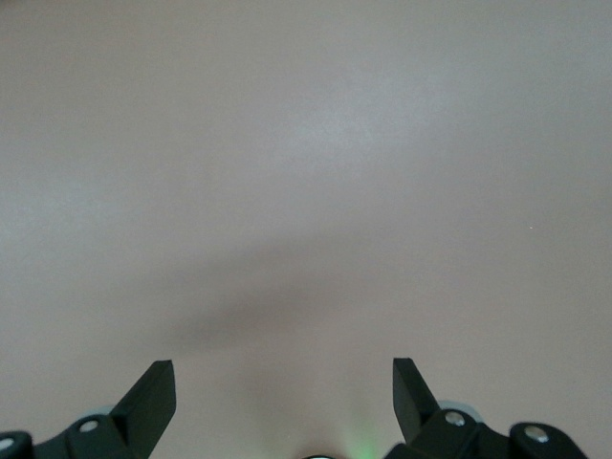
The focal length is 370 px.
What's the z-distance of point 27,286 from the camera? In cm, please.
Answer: Looks like 67.7 cm.
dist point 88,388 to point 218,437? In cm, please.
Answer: roughly 26.7 cm
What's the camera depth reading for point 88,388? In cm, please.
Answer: 70.5 cm or so.
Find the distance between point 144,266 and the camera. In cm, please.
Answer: It's 66.9 cm away.
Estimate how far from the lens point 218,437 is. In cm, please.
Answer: It's 71.4 cm away.
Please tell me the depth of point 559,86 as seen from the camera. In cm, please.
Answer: I'd say 61.2 cm.
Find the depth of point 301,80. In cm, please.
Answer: 61.9 cm from the camera.
